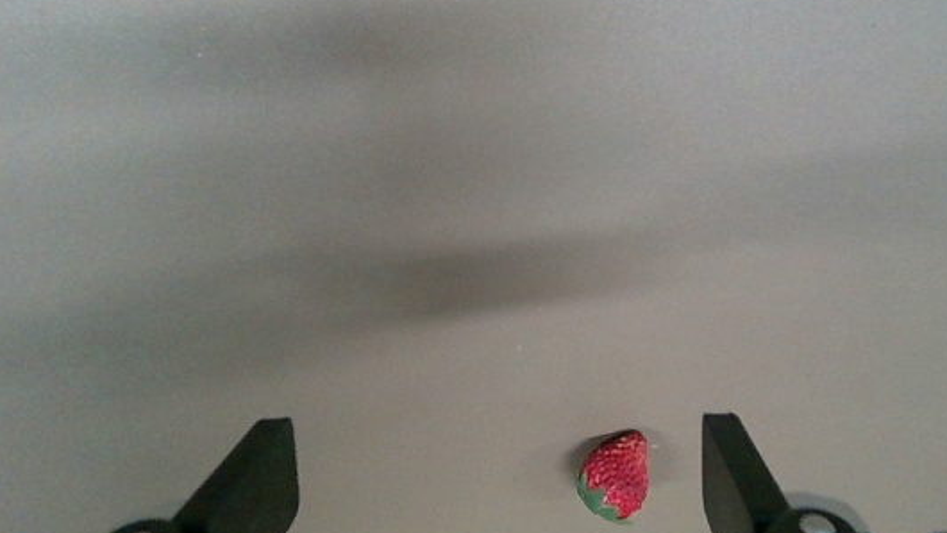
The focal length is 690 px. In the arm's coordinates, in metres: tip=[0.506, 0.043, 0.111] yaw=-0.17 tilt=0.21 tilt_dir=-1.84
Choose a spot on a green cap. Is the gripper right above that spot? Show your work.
Green cap: at (601, 505)
Going straight down, the gripper lands at: (522, 228)
Offset right in the image ≈ 0.033 m
Offset up in the image ≈ -0.124 m
Image right, in the arm's axes = (cos(yaw), sin(yaw)) = (cos(-0.17), sin(-0.17)) = (0.986, -0.169)
Image up, in the arm's axes = (-sin(yaw), cos(yaw)) = (0.169, 0.986)
Move = offset right × image right + offset up × image up = 0.033 × (0.986, -0.169) + (-0.124) × (0.169, 0.986) = (0.012, -0.128) m
New position = tip + move = (0.506, 0.043) + (0.012, -0.128) = (0.518, -0.085) m
Distance to move = √(0.012² + (-0.128)²) = 0.129 m
Lined up (within 0.02 m)? 0.129 ≥ 0.02, so no
